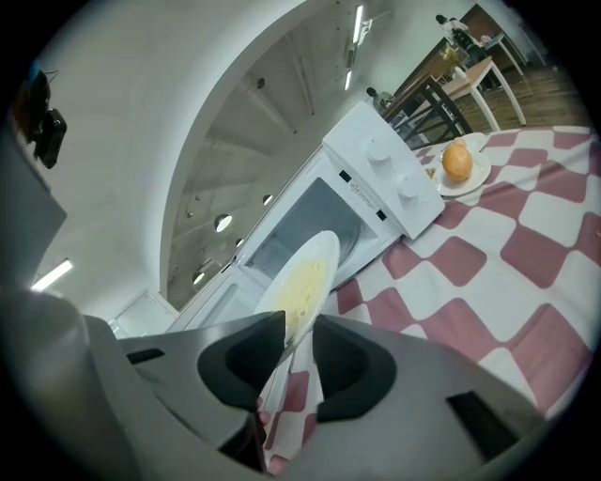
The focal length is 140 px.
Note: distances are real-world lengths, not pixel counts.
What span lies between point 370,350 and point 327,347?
0.120ft

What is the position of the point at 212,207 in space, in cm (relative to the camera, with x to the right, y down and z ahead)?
(-235.2, -84.2, 340.6)

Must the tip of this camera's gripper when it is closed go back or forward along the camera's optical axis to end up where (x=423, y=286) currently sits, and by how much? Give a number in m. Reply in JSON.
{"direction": "forward", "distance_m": 0.058}

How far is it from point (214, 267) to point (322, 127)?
5.707m

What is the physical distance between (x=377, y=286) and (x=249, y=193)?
4.820 metres

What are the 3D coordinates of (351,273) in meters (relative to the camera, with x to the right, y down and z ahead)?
(0.117, 0.081, 0.307)

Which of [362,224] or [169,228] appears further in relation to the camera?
[169,228]

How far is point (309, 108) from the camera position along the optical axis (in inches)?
125.37

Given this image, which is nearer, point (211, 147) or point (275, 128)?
point (211, 147)

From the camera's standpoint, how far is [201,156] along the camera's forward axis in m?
2.107

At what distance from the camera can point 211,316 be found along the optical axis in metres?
0.224

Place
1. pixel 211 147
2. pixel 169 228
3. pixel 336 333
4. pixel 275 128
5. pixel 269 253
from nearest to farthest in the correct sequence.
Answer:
pixel 336 333, pixel 269 253, pixel 169 228, pixel 211 147, pixel 275 128

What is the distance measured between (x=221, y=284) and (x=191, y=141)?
141.8cm

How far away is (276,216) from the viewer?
27.9cm

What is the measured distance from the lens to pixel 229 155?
266.2cm

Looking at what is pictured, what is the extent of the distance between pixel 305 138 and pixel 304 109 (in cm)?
84.3

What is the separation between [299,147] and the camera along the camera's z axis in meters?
3.844

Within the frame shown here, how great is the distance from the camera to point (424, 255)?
195mm

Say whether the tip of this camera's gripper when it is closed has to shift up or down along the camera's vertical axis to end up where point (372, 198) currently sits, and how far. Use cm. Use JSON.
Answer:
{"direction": "up", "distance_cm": 12.5}

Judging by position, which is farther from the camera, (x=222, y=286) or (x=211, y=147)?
(x=211, y=147)

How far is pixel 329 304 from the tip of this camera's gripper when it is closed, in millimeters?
255

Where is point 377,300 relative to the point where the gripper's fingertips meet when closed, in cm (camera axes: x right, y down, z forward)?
(14.3, 5.7, 11.6)

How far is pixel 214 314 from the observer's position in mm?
230

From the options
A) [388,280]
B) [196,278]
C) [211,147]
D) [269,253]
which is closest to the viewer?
[388,280]

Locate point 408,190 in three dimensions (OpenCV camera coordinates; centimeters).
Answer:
(16.8, -7.5, 18.2)

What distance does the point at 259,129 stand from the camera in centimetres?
269.7
